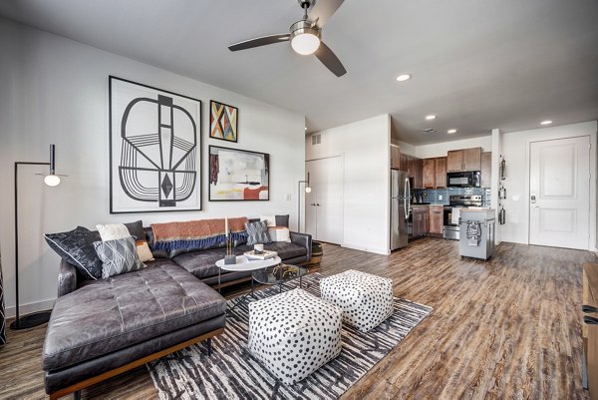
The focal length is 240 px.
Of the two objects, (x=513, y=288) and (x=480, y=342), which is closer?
(x=480, y=342)

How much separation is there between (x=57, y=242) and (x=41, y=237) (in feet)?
2.13

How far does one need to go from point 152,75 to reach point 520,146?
7.97m

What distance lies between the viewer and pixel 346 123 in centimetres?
546

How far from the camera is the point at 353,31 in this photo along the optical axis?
92.6 inches

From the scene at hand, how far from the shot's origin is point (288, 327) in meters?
1.55

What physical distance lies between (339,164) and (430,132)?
8.26 feet

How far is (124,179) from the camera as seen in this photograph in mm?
2887

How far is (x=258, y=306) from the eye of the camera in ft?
5.88

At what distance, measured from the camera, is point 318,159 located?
6215mm

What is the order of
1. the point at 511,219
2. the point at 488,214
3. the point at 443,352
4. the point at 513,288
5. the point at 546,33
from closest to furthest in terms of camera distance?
the point at 443,352 < the point at 546,33 < the point at 513,288 < the point at 488,214 < the point at 511,219

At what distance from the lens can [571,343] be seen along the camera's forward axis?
6.40 feet

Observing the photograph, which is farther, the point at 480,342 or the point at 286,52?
the point at 286,52

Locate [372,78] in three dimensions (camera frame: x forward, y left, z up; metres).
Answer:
(3.31, -1.02, 1.70)

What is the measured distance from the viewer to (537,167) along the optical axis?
5.68 m

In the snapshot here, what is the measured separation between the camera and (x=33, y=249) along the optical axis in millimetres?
2422

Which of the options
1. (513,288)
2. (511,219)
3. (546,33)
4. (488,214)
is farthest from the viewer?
(511,219)

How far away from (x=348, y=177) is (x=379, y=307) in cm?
370

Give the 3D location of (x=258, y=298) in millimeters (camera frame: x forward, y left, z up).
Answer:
(2775, 473, -1156)

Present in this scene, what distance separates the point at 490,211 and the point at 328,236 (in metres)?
3.35

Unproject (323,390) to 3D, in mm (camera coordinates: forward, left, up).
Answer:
(1486, -153, -1195)

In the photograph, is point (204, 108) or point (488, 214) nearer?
point (204, 108)

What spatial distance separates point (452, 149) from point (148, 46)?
24.8ft
